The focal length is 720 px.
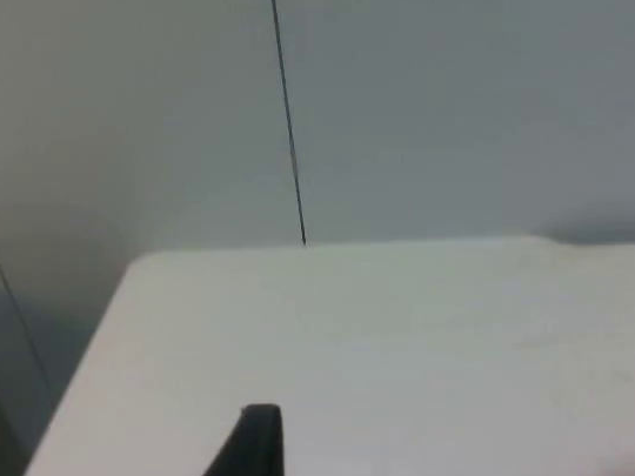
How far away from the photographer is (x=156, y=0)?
2.354ft

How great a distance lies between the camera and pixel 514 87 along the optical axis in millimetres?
776

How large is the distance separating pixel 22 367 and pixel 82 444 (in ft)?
1.457

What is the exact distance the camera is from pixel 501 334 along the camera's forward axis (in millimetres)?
701

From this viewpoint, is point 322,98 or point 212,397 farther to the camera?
point 322,98

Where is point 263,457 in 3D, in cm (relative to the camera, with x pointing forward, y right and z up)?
(12.6, -0.9, -3.9)

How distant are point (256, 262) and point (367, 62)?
26.0 centimetres

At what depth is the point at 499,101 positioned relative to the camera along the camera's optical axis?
78.4 cm

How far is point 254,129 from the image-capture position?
798 mm

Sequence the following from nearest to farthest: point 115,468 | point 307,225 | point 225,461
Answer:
point 225,461 → point 115,468 → point 307,225

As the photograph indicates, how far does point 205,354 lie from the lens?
70.9 cm

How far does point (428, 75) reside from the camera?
2.524 ft

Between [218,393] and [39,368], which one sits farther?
[39,368]

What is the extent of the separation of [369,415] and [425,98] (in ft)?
1.152

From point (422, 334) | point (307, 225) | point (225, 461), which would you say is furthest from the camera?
point (307, 225)

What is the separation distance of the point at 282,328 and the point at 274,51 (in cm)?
28.5

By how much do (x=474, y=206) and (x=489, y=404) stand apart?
30.0cm

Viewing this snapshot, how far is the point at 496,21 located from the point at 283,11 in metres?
0.214

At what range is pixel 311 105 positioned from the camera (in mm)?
789

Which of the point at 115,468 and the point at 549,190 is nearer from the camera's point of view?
the point at 115,468

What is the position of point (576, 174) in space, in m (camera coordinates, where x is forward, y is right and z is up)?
(0.832, 0.293, 0.072)

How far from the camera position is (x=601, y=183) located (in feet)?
2.748

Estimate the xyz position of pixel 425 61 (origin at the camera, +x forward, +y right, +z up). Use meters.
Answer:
(0.761, 0.112, 0.184)
